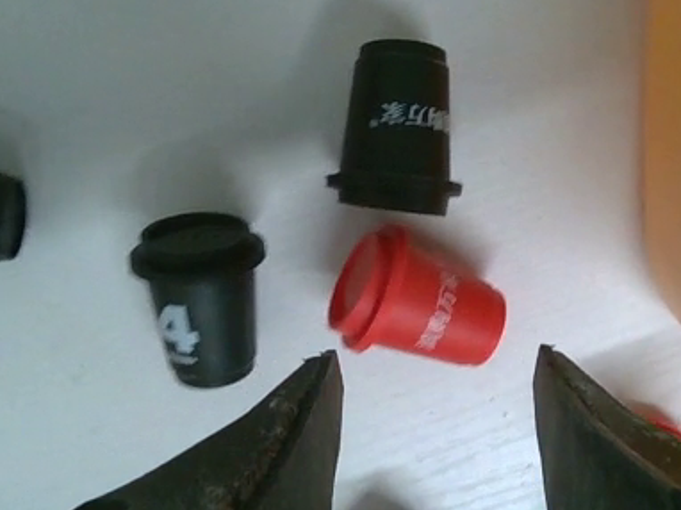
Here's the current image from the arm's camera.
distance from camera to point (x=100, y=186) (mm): 208
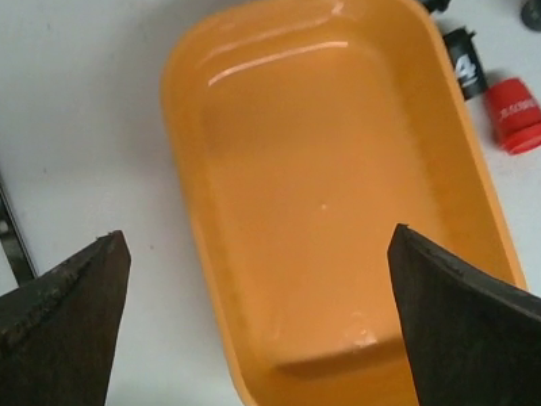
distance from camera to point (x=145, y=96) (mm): 355
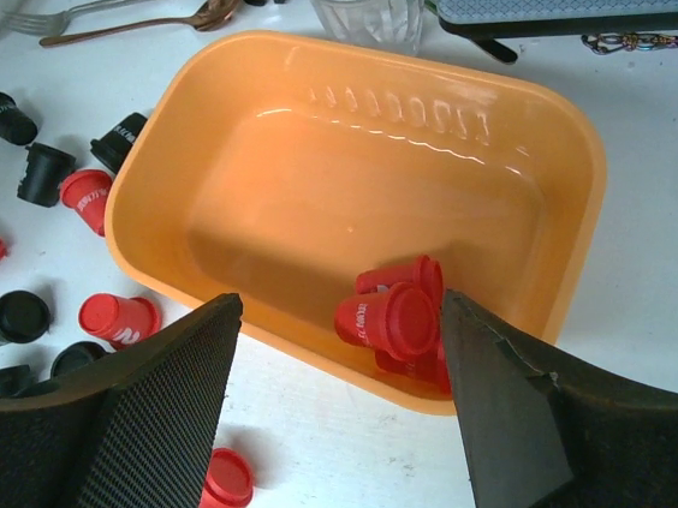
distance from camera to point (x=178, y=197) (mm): 310
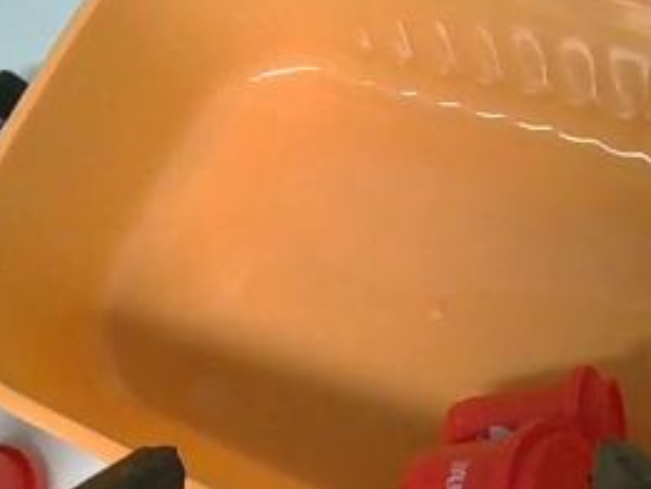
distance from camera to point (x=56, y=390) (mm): 288
